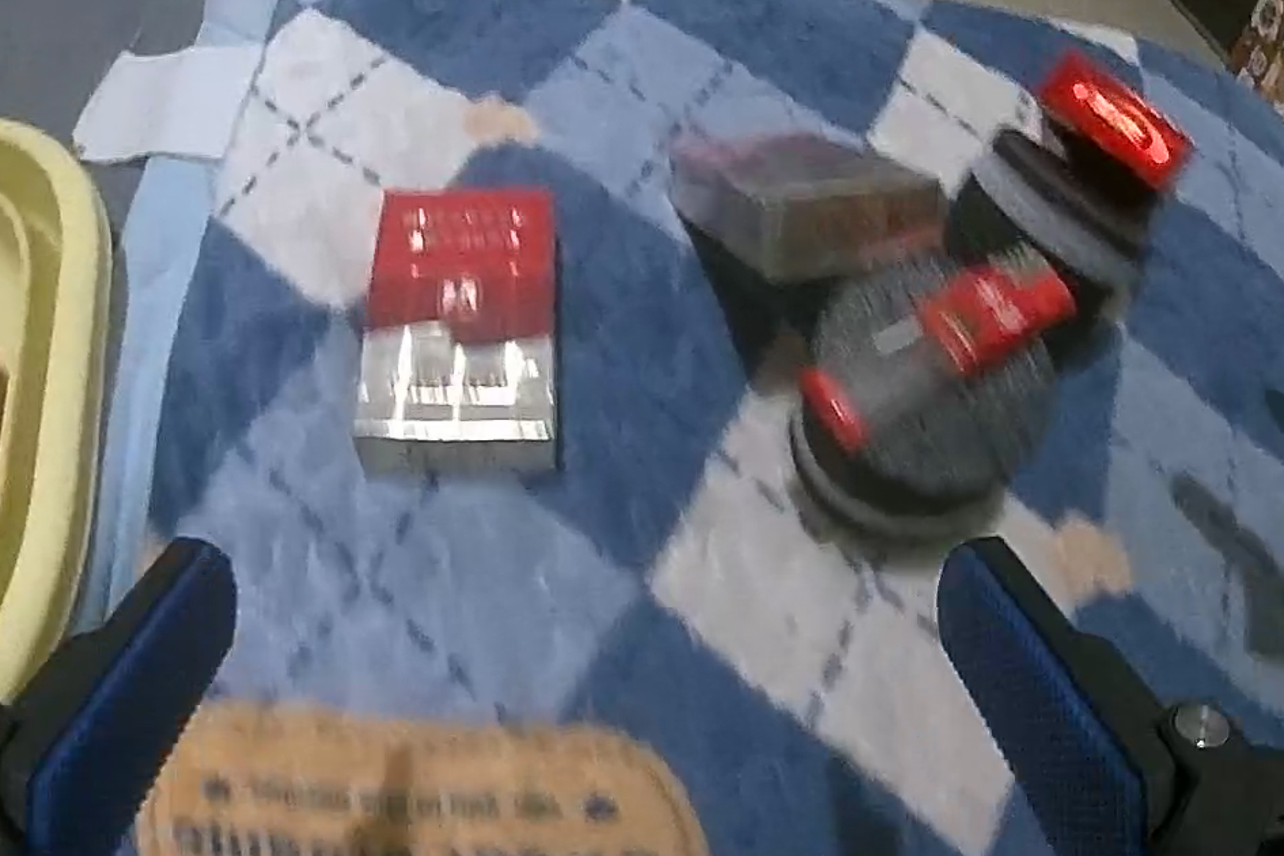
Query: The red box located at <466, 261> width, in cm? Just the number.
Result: 5.5
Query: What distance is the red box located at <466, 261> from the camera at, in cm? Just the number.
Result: 25.3
